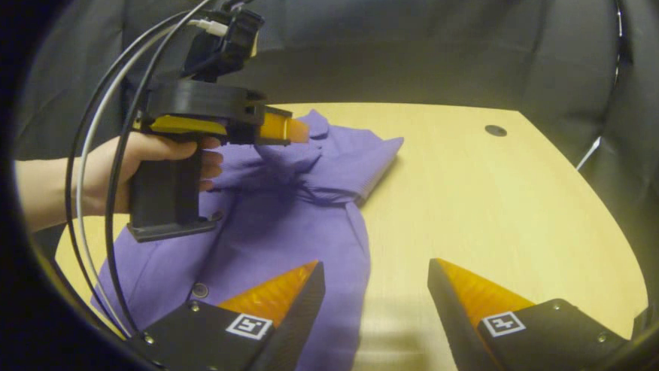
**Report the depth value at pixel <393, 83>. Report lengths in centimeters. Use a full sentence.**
The distance between the lens and pixel <393, 83> is 52.5 centimeters.

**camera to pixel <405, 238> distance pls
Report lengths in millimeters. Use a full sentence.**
Looking through the camera, pixel <405, 238> is about 263 millimeters away.

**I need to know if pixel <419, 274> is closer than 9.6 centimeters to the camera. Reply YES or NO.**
NO

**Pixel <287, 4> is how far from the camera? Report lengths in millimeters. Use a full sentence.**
The camera sees pixel <287, 4> at a depth of 421 millimeters.

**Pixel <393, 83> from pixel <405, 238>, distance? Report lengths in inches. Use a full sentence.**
The straight-line distance between pixel <393, 83> and pixel <405, 238> is 17.5 inches.

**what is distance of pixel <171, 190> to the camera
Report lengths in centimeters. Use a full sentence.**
Pixel <171, 190> has a depth from the camera of 17.0 centimeters.

